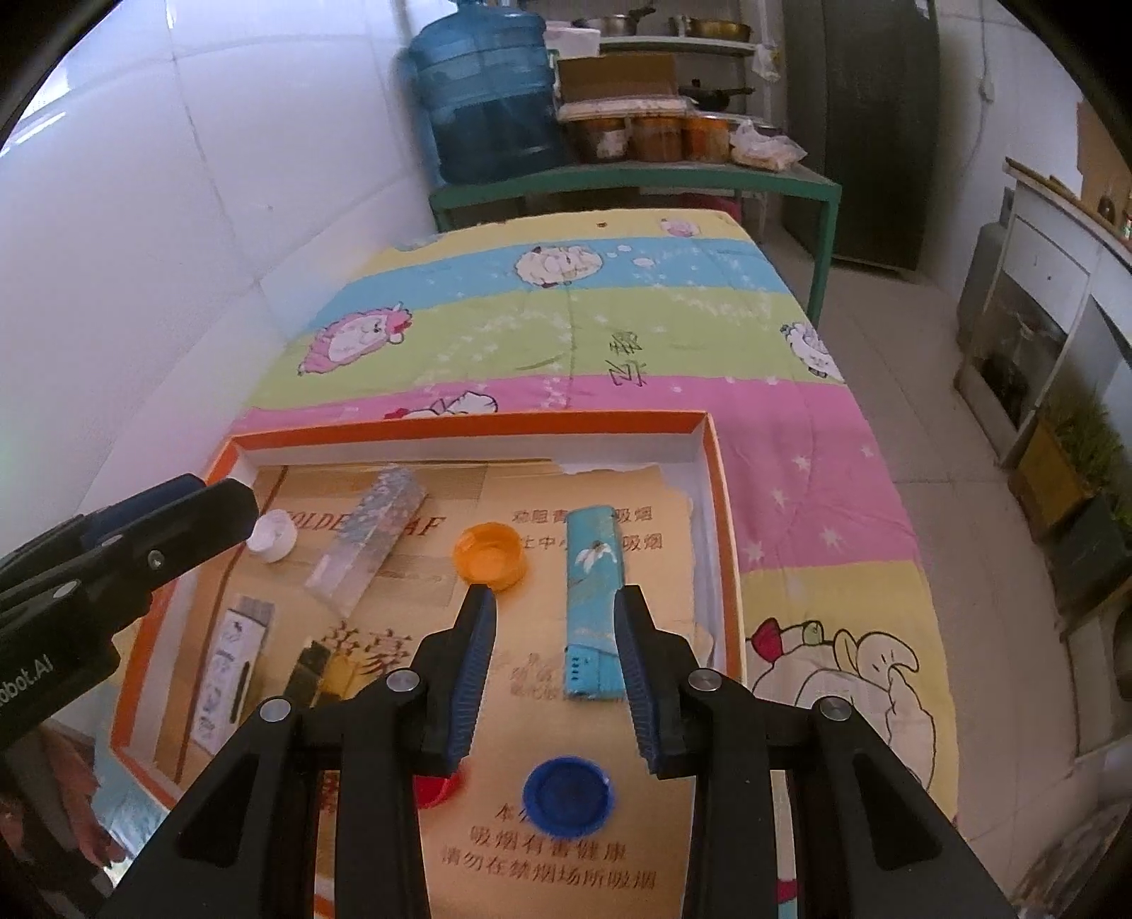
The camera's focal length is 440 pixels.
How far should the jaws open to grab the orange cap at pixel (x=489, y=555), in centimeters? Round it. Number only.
3
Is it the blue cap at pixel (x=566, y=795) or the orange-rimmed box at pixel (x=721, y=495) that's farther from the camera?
orange-rimmed box
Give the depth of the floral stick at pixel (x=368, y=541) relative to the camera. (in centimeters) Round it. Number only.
18
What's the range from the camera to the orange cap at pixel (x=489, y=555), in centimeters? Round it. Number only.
19
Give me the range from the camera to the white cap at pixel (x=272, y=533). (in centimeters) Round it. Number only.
20
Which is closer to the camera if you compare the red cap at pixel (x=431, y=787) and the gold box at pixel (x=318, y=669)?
red cap
